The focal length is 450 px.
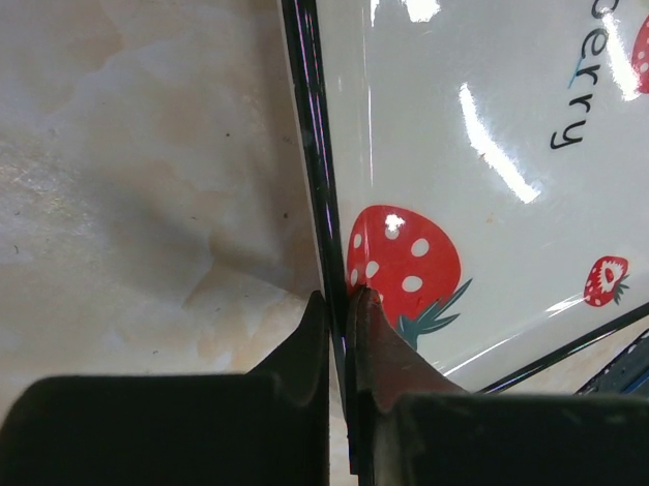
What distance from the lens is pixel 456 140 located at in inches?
5.45

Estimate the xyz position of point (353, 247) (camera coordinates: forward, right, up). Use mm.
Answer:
(146, 10, -1)

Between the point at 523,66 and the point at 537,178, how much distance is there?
0.047 meters

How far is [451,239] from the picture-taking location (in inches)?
6.40

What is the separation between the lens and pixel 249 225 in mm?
129

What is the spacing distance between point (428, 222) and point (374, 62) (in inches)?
2.37

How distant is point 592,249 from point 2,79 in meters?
0.226

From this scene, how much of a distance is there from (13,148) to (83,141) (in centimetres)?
1.3

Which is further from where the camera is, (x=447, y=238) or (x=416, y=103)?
(x=447, y=238)

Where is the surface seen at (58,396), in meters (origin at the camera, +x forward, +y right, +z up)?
(0.035, -0.020, -0.012)

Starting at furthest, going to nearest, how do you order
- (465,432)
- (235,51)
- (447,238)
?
(447,238)
(235,51)
(465,432)

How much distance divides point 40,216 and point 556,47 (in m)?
0.148

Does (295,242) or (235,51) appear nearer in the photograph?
(235,51)

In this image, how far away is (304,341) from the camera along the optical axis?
101 millimetres

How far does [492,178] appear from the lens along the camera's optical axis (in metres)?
0.154

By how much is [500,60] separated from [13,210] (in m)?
0.131

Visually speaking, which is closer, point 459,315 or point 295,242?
point 295,242

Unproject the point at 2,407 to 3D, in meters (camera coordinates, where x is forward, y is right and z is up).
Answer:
(0.130, -0.091, -0.047)

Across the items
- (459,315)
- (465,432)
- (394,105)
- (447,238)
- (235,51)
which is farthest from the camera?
(459,315)

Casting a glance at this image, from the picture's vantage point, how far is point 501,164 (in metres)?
0.152

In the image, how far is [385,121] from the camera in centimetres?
12.5

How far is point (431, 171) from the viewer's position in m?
0.141

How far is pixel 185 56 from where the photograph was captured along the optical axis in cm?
9.8
